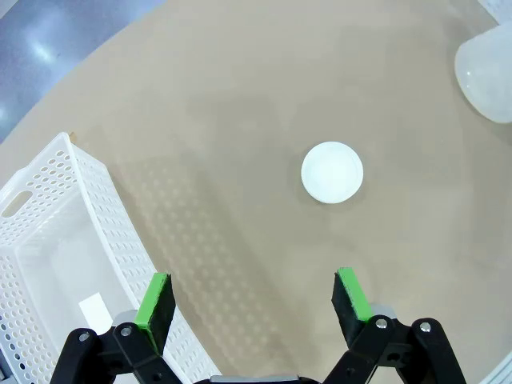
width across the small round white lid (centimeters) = 5.3
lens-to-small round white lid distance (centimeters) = 24.0
